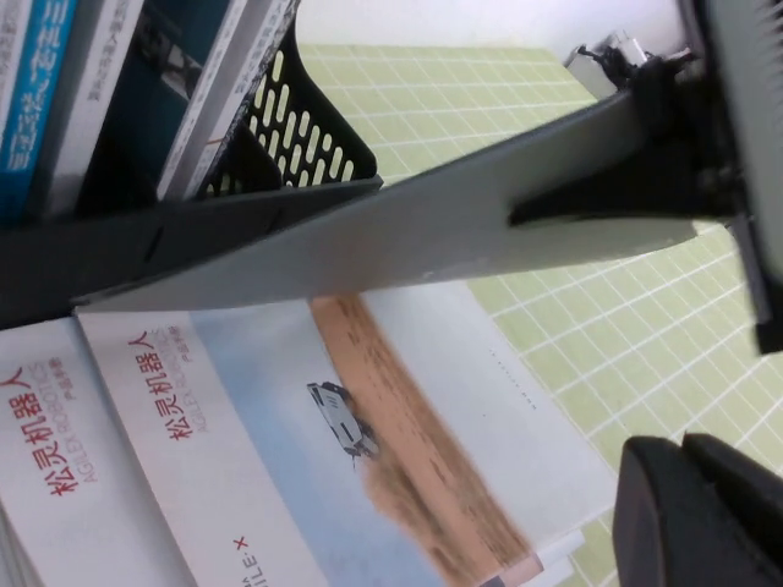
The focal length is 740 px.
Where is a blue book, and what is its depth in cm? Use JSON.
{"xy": [47, 29], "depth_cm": 28.9}
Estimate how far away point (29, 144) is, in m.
0.33
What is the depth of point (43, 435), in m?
0.34
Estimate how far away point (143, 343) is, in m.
0.40
